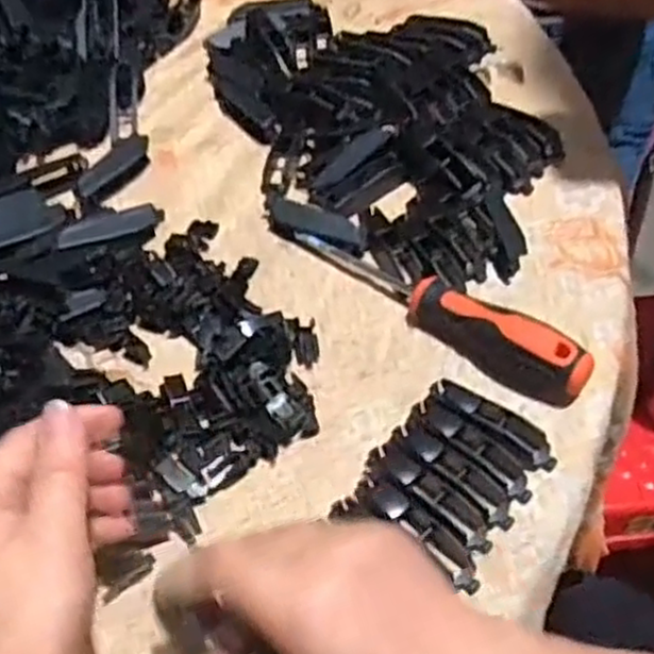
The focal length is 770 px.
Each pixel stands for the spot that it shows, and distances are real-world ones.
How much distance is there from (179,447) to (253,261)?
0.470 ft

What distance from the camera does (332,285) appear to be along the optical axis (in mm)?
490

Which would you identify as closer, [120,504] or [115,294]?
[120,504]

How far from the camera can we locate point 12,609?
0.841 feet

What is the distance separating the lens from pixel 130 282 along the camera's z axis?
48.5cm

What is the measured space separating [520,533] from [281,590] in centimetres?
17.7

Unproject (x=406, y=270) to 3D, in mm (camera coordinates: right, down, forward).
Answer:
(50, -34, 487)

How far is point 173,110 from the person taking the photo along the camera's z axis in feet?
1.99

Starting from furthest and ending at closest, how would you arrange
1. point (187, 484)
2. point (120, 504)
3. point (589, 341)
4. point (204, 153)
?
point (204, 153), point (589, 341), point (187, 484), point (120, 504)

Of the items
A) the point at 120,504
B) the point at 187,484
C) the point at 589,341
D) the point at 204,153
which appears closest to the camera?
the point at 120,504

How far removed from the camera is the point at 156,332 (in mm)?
473

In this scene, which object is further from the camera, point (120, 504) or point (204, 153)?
point (204, 153)

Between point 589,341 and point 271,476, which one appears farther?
point 589,341

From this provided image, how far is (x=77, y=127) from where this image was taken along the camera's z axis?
575 mm

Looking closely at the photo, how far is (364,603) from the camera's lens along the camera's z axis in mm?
246

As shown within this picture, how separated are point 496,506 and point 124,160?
36.1cm

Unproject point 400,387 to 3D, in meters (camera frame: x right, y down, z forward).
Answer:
(0.042, 0.036, 0.441)

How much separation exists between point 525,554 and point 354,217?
0.24 metres

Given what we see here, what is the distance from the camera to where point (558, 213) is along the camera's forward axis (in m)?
0.52

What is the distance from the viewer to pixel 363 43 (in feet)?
2.06

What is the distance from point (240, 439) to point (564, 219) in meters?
0.26

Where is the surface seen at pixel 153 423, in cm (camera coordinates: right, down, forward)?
(-9.2, 5.3, 41.3)

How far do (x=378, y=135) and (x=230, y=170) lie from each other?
0.11 metres
